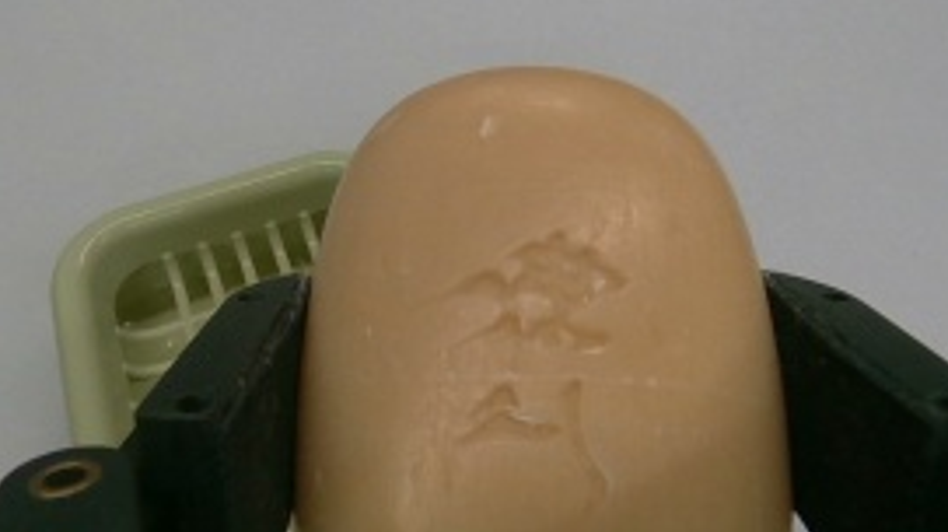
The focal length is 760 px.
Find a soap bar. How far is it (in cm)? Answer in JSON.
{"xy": [547, 491], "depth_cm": 7.0}
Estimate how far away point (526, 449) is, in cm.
7.1
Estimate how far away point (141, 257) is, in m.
0.183
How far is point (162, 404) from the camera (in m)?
0.067
